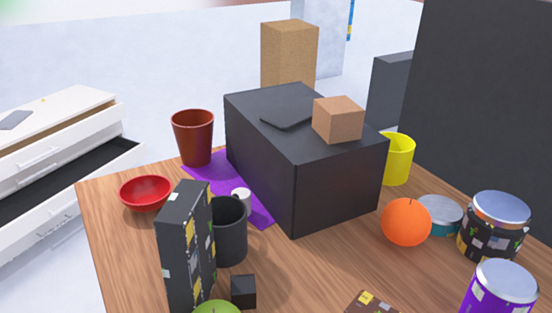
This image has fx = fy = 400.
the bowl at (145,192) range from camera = 76.2cm
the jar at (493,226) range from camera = 58.9cm
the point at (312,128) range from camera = 69.0cm
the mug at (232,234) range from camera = 58.3cm
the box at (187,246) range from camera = 45.1cm
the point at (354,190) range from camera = 67.8cm
